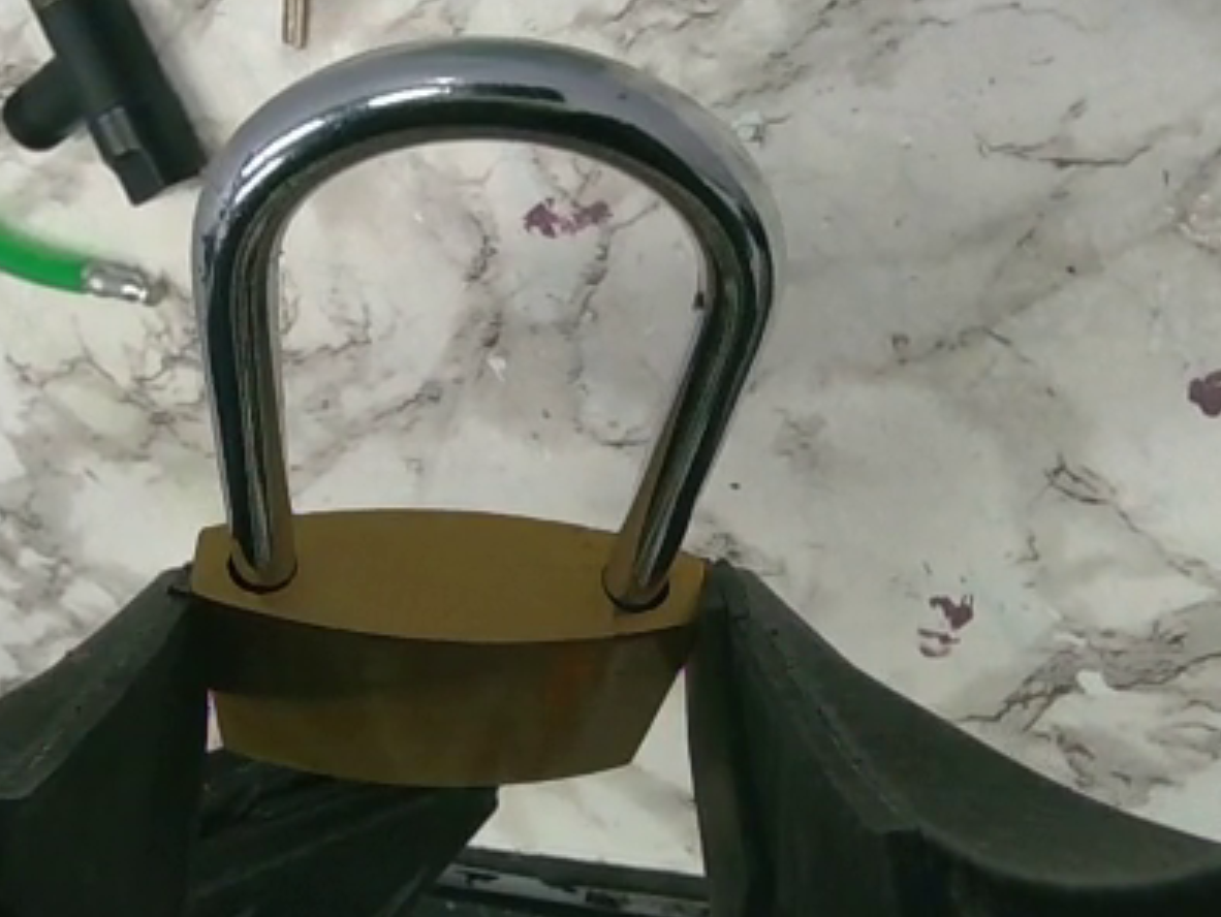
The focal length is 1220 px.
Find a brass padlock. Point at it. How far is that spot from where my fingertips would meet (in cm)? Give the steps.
Where the fingertips would meet: at (476, 602), depth ≈ 14.9 cm
Brass padlock: at (435, 649), depth ≈ 13.3 cm
Ahead = object depth - fingertip depth = 13.3 - 14.9 = -1.6 cm
Right of the fingertips ≈ -0.4 cm
Down from the fingertips ≈ 0.3 cm
Total distance = √(ahead² + right² + down²) = √((-1.6)² + (-0.4)² + 0.3²) = 1.7 cm
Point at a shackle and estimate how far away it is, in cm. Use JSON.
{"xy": [407, 94], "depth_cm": 9.4}
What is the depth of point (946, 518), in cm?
27.6
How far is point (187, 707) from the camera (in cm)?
11.8
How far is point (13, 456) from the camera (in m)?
0.51
